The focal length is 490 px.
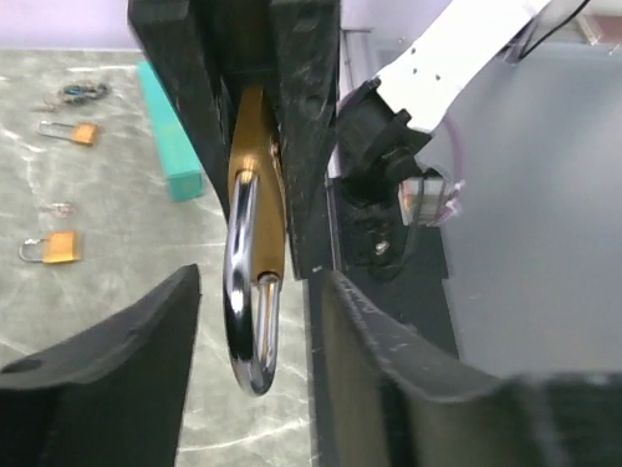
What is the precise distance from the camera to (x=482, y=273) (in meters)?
0.553

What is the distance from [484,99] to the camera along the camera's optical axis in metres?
0.695

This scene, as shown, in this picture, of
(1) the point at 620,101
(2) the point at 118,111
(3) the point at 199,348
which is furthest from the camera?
(1) the point at 620,101

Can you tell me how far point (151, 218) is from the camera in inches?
21.32

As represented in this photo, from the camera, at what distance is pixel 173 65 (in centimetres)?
16.2

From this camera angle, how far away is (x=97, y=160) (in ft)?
1.878

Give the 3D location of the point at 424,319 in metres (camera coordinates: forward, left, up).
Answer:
(0.517, -0.118, -0.089)

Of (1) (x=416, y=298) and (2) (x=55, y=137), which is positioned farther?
(2) (x=55, y=137)

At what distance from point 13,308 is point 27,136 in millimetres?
227

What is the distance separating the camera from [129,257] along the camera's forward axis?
515mm

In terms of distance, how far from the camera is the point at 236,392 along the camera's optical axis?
0.461 meters

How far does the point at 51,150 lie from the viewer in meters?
0.572

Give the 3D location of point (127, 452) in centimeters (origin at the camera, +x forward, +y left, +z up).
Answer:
(8.2, 3.2, -3.8)

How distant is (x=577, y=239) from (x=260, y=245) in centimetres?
54.5

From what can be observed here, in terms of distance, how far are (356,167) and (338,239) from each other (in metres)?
0.093

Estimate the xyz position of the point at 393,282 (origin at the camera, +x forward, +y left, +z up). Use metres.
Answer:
(0.535, -0.089, -0.052)

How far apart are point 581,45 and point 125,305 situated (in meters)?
0.775

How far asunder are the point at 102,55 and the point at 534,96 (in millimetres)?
617

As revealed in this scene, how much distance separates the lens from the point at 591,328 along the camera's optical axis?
1.761 ft

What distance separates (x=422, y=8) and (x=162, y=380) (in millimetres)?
728

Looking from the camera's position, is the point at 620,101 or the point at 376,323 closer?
the point at 376,323

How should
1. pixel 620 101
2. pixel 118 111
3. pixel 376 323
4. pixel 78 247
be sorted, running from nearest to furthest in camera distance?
pixel 376 323 < pixel 78 247 < pixel 118 111 < pixel 620 101

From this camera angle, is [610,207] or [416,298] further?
[610,207]
